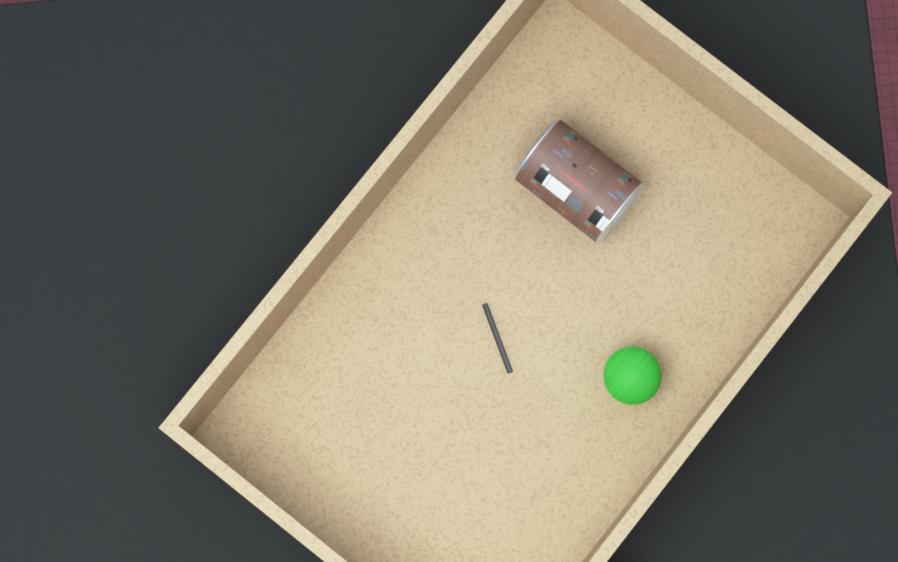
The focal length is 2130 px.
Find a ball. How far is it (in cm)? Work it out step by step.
Position in the image: (632, 375)
Edges: (603, 375), (661, 375)
Apparent span = 661 - 603 = 58 px
Real span: about 5.5 cm
Distance from the camera = focal length * real span / apparent span = 2130 * 5.5 / 58 = 202.0 cm
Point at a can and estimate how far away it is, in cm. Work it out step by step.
Position in the image: (578, 180)
Edges: (531, 144), (623, 216)
Apparent span = sqrt((623 - 531)^2 + (216 - 144)^2) = 117 px
Real span: about 11.2 cm
Distance from the camera = focal length * real span / apparent span = 2130 * 11.2 / 117 = 203.9 cm
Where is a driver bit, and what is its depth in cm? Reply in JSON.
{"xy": [497, 338], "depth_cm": 209.5}
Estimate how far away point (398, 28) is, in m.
2.15
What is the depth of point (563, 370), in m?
2.10
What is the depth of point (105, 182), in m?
2.12
